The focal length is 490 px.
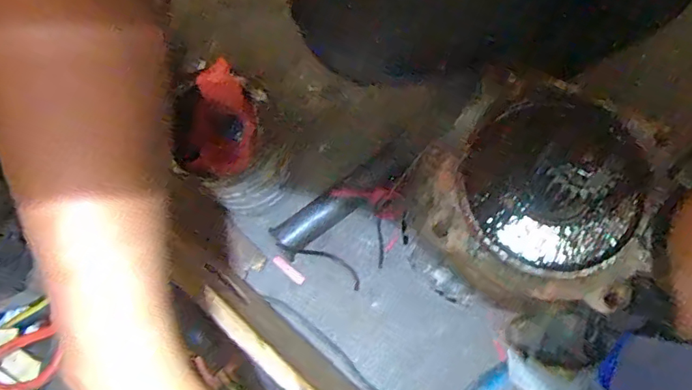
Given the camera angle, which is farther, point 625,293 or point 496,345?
point 496,345

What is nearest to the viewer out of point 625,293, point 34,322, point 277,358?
point 625,293

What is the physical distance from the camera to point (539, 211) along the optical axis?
0.341 meters

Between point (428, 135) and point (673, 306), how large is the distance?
0.378 meters

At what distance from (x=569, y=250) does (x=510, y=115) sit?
0.101 meters

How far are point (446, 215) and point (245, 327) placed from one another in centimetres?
19.7

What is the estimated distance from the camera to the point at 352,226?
64.0 centimetres

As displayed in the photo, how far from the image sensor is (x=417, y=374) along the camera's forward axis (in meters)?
0.602

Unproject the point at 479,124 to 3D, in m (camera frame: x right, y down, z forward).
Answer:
(0.094, -0.050, 0.347)

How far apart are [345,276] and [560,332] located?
0.293 m

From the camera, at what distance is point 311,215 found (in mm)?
617

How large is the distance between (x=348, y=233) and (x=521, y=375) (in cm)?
31.8

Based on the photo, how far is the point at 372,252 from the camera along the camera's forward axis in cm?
63.4

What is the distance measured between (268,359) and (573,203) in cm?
26.5

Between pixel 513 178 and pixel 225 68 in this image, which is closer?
pixel 513 178

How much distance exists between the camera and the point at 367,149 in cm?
64.9

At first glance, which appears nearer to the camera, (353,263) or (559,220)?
(559,220)

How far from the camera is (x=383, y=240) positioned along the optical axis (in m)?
0.634

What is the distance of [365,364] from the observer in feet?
1.986

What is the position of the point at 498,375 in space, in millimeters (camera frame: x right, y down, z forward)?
(160, 190, 520)

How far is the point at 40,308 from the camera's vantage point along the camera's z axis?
0.551 metres

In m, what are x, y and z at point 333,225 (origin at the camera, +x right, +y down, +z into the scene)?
(-0.016, 0.039, 0.640)

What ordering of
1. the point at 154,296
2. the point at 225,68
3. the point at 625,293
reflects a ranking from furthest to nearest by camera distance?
the point at 225,68 > the point at 625,293 > the point at 154,296
